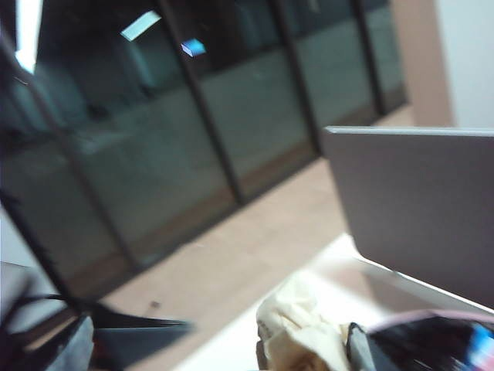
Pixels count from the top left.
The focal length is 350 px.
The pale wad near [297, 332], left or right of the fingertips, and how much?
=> Right: 2.2 centimeters.
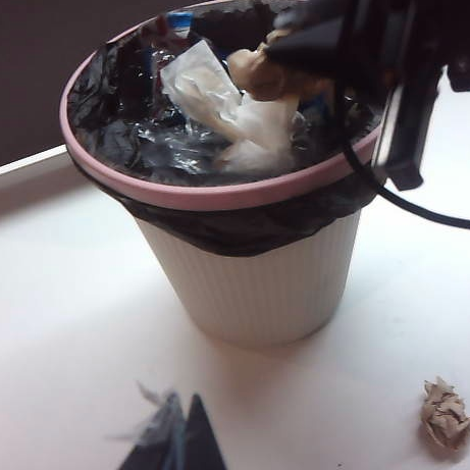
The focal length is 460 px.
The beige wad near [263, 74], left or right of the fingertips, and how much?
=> Right: 2.6 centimeters.
